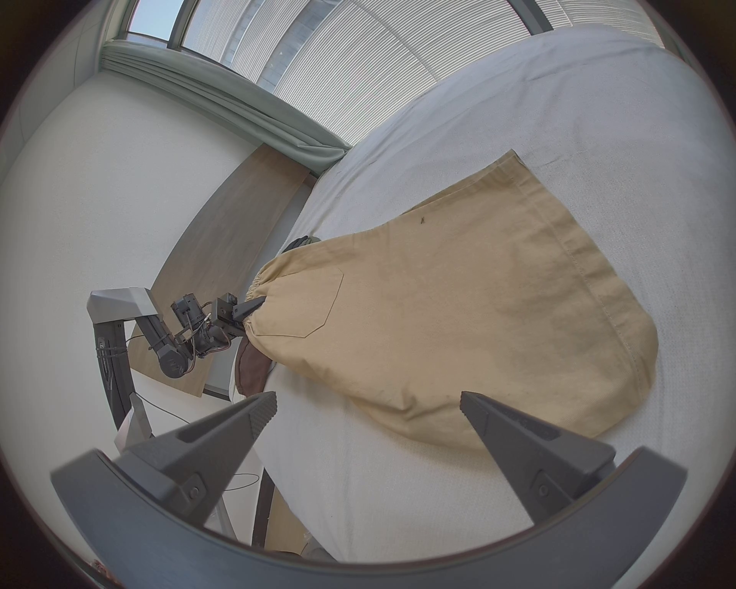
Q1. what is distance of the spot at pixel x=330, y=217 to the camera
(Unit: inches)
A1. ~23.0 inches.

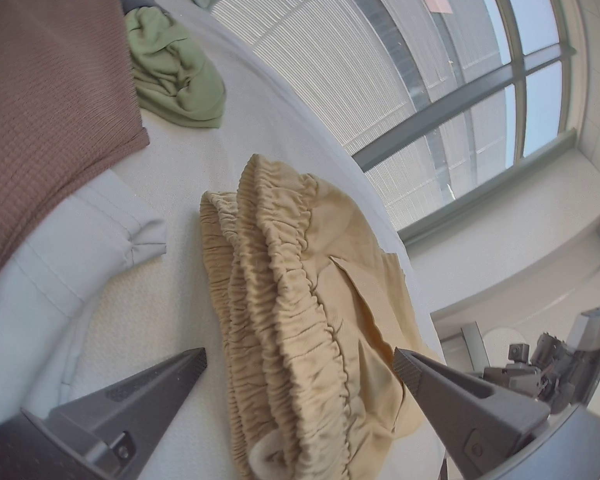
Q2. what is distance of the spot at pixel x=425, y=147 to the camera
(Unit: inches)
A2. ~53.3 inches.

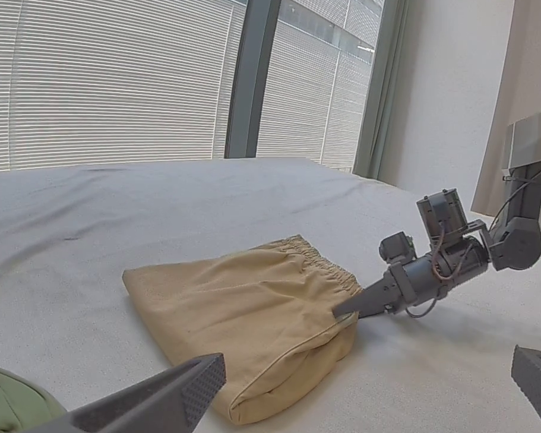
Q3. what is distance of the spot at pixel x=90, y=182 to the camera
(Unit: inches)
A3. ~33.0 inches.

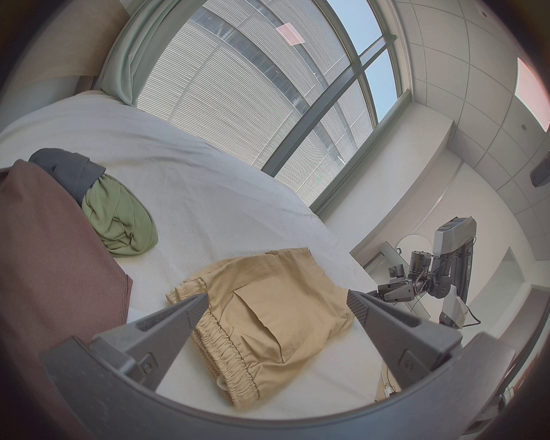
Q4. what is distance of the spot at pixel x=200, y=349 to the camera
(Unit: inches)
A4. ~4.5 inches.

